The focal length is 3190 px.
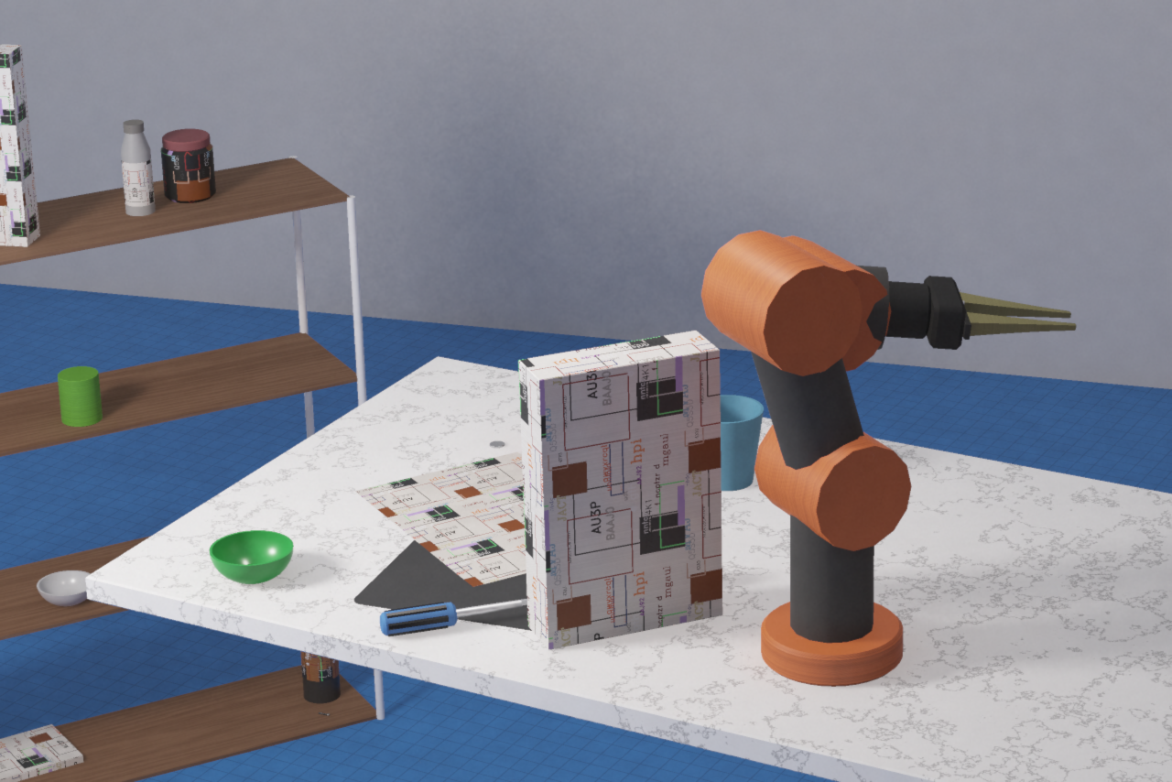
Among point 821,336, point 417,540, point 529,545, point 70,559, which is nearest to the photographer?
point 821,336

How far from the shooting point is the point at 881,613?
10.602ft

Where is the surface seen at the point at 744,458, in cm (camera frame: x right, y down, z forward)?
(17.9, 7.6, 359.5)

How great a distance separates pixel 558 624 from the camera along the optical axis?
10.640 feet

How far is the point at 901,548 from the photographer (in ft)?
11.346

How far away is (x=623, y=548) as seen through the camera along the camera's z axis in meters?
3.241

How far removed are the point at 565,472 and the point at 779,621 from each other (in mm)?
267

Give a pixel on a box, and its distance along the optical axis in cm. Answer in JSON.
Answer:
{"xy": [622, 488], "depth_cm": 321.6}

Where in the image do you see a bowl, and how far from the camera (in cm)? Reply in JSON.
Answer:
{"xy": [252, 556], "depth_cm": 346.1}

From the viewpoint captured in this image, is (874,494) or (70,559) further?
(70,559)

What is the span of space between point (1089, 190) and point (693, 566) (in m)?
3.110

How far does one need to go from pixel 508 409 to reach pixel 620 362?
68.9cm

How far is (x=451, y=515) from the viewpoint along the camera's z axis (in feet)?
11.692

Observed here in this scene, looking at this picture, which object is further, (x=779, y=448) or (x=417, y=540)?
(x=417, y=540)

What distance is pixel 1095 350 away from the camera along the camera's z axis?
632.9 centimetres

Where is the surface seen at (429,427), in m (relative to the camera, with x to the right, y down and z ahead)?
(-0.186, 0.043, 3.808)

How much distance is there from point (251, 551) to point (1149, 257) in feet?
10.349

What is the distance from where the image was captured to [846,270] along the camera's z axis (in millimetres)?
3148

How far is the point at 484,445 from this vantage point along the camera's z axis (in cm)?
375.2
